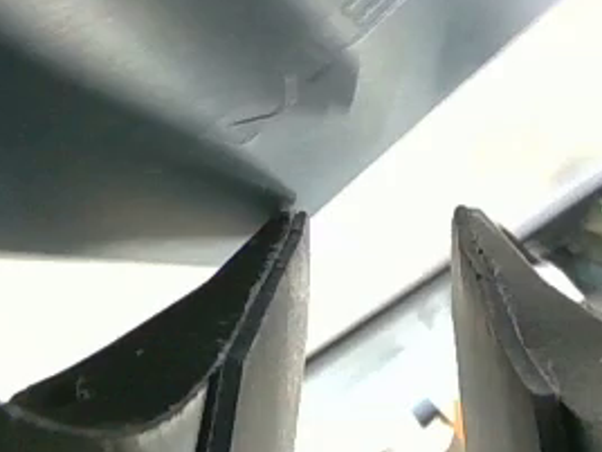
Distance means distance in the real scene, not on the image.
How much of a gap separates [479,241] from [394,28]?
0.032 m

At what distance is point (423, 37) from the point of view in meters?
0.126

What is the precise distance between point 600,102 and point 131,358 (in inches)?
12.26

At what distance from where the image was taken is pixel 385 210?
28.8 centimetres

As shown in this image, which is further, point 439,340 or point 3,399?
point 439,340

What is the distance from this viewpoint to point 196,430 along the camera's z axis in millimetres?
65

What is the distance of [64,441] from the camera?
0.150 feet

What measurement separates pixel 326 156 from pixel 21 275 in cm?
6.5

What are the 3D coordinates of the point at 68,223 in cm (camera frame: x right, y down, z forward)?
(-2.8, -0.1, 10.9)

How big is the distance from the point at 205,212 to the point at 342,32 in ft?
0.119

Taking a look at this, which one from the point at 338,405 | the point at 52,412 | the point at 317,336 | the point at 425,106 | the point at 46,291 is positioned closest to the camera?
the point at 52,412

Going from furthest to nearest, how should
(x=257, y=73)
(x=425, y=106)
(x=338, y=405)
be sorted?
(x=338, y=405) → (x=425, y=106) → (x=257, y=73)

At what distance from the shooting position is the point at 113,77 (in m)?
0.088

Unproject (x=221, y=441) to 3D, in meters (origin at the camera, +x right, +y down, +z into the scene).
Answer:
(-0.006, 0.017, 0.073)

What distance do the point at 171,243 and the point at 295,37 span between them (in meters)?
0.043

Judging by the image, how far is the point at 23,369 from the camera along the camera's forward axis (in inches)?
8.22

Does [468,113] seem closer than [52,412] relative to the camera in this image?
No

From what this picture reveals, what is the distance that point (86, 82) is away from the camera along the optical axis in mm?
86

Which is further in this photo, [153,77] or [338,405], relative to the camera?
[338,405]

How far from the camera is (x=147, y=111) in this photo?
9.8cm

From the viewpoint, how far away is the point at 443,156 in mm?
280

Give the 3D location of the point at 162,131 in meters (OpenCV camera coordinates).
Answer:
(-0.016, -0.011, 0.103)
